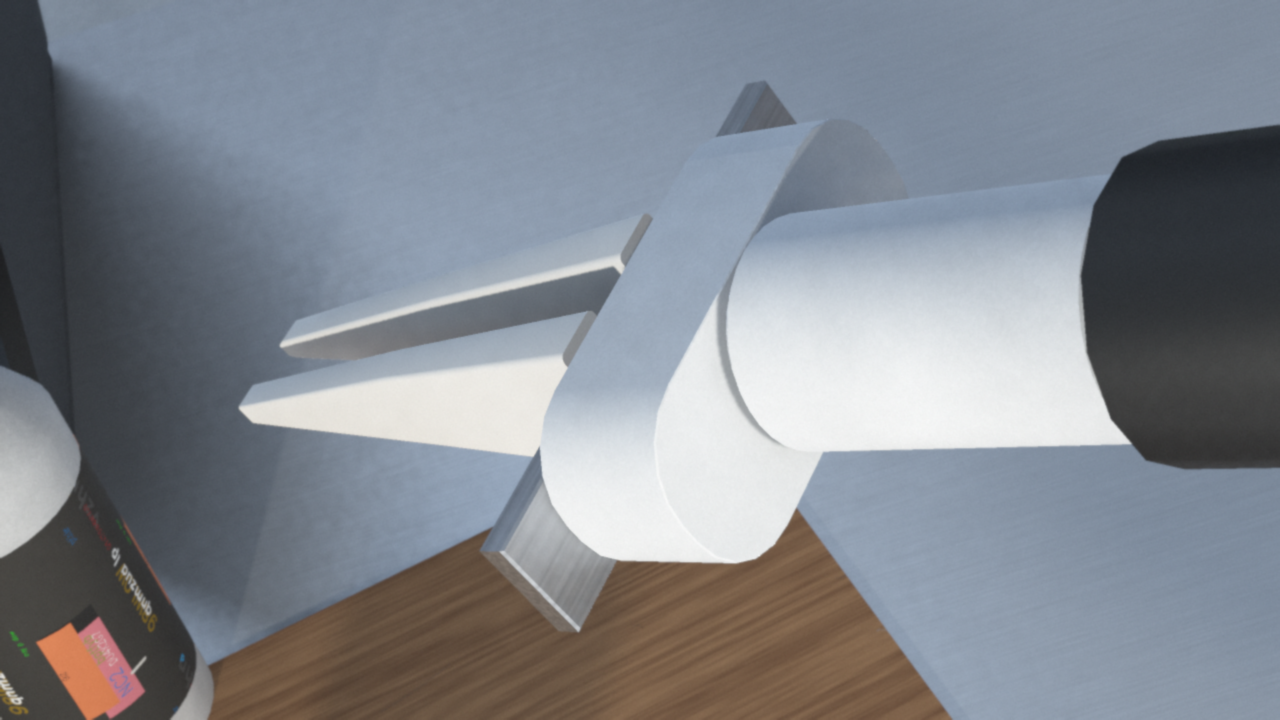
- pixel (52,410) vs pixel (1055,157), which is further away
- pixel (1055,157)
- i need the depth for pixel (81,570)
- 63.8 cm
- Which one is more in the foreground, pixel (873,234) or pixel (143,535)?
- pixel (873,234)
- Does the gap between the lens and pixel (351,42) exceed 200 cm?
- no
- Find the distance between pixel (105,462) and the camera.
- 81.3 cm
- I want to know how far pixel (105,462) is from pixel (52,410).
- 18.5 cm
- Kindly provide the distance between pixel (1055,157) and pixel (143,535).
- 35.9 cm
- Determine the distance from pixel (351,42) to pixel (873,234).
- 67.5 cm
